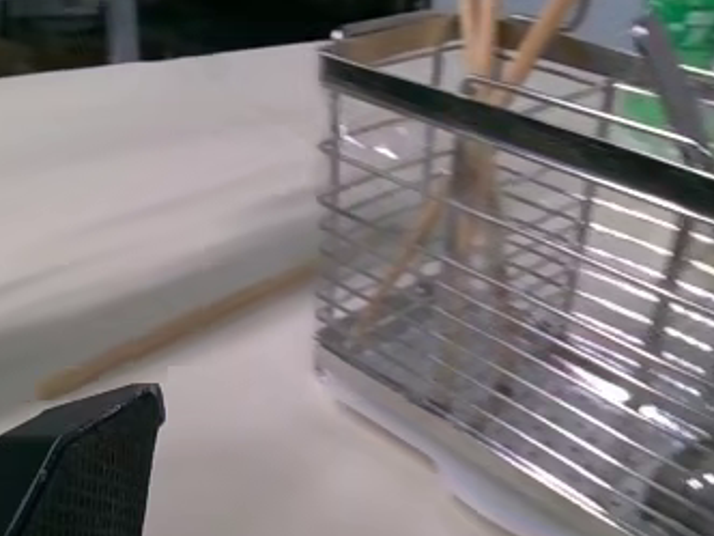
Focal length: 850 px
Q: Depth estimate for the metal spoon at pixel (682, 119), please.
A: 23.0 centimeters
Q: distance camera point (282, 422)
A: 34.3 centimeters
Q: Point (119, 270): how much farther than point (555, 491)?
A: 17.6 centimeters
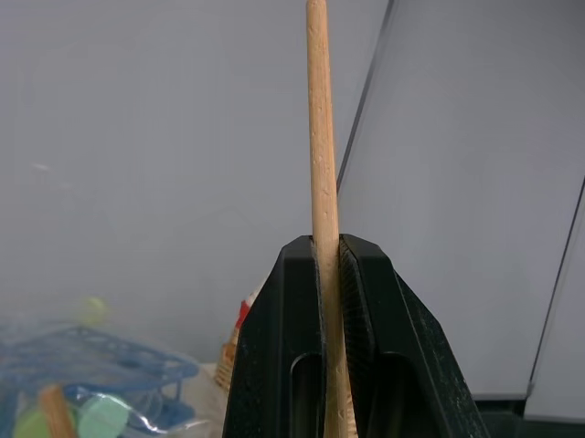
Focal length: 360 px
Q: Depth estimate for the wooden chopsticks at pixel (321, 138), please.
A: 9.9 centimeters
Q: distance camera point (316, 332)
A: 6.0 centimeters
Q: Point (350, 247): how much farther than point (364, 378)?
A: 2.0 centimeters
